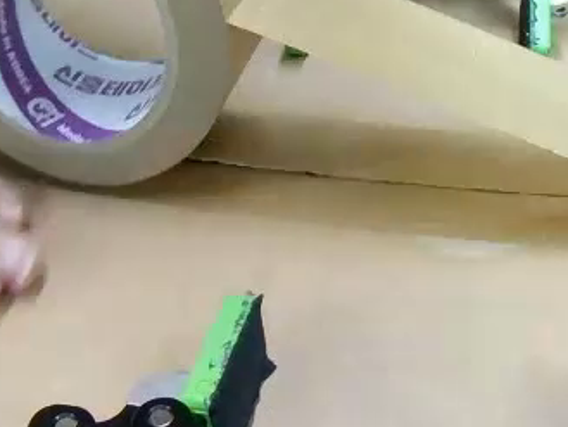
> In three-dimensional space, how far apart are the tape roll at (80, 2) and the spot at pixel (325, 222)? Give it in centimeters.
Around 17.9 cm
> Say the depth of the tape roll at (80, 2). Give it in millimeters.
Around 283 mm
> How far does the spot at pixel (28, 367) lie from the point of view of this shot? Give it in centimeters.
Around 14.8 cm
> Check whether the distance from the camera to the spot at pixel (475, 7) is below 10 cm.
No
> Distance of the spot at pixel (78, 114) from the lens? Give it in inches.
Around 8.0 in
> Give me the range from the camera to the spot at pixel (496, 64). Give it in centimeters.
Around 16.9 cm
